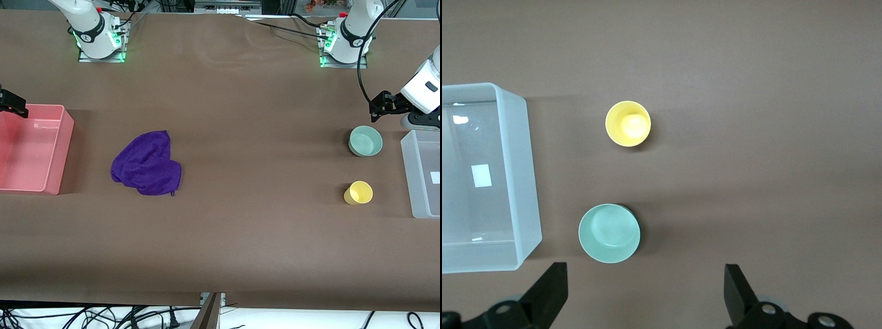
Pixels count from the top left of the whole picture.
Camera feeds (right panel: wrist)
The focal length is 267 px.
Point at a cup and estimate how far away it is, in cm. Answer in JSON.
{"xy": [628, 125], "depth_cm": 52.8}
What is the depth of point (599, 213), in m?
0.558
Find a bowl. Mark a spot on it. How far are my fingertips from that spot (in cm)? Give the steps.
Where the fingertips would meet: at (647, 267), depth ≈ 16.4 cm
Bowl: at (609, 234), depth ≈ 56.7 cm
Forward = object depth - fingertip depth = 56.7 - 16.4 = 40.3 cm
Right of the fingertips ≈ -10.6 cm
Down from the fingertips ≈ 8.0 cm
Straight-line distance = sqrt(forward^2 + right^2 + down^2) = sqrt(40.3^2 + (-10.6)^2 + 8.0^2) = 42.4 cm
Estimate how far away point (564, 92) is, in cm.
52.7
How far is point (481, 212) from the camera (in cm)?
56.5
